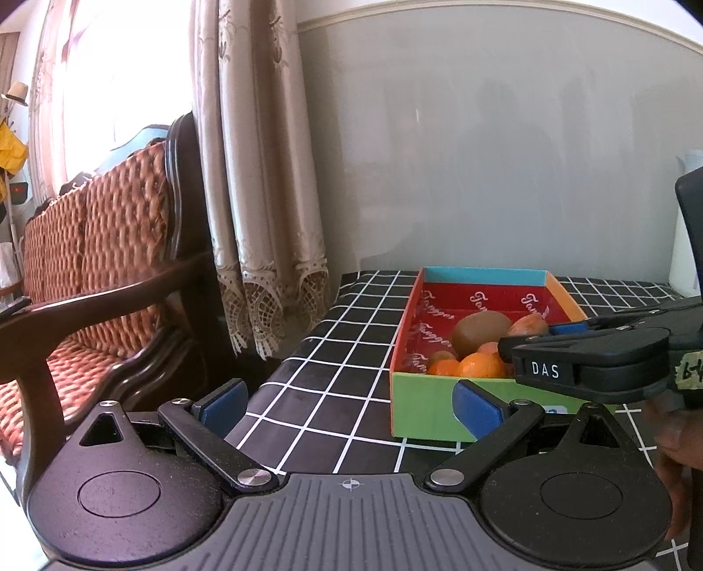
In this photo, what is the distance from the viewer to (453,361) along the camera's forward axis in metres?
0.233

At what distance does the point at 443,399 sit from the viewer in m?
0.188

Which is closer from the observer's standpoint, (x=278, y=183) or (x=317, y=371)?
(x=317, y=371)

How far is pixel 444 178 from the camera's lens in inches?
20.64

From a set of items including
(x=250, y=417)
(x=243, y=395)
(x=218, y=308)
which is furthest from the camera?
(x=218, y=308)

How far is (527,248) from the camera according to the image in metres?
0.512

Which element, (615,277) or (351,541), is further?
(615,277)

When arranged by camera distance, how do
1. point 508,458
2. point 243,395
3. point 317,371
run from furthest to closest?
point 317,371 > point 243,395 > point 508,458

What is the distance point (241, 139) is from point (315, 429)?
18.00 inches

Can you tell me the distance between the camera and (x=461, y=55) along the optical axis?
427 mm

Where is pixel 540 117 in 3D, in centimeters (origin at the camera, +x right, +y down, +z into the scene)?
(31.9, -31.7, 42.3)

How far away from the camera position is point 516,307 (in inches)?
14.68

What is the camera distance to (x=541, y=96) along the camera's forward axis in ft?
1.336

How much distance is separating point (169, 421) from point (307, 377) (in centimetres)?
21.9

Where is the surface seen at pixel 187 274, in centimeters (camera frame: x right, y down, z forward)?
(-30.7, -5.6, 55.8)

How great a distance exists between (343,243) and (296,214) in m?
0.112

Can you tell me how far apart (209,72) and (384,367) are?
1.814 feet

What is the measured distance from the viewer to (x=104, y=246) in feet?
2.160

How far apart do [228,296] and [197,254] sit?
0.397 ft

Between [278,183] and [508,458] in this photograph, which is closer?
[508,458]

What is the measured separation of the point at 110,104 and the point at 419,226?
1261mm

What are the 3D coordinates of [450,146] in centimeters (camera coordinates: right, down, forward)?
(16.9, -27.0, 50.0)

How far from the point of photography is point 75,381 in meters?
0.528
